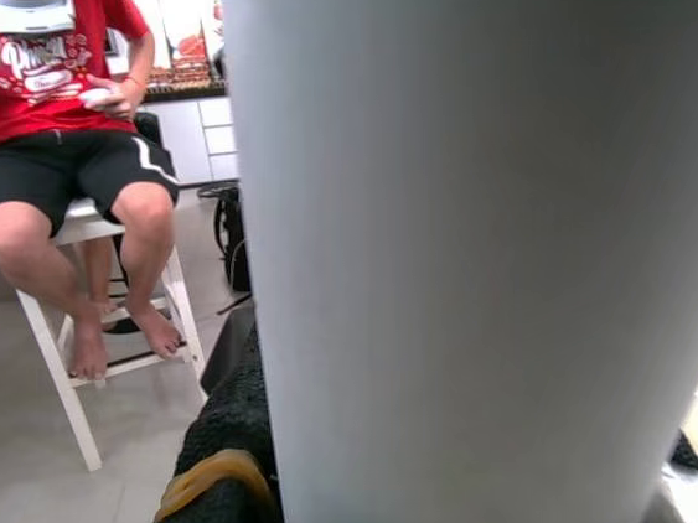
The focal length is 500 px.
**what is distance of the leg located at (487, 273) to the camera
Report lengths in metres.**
approx. 0.04 m

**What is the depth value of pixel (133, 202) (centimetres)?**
approx. 93 cm

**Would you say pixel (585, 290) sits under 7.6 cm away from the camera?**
yes

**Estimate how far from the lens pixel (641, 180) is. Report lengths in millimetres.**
approx. 41 mm

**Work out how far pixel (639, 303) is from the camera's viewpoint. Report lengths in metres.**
approx. 0.05 m

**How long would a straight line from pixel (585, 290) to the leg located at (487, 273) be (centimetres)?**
approx. 1 cm

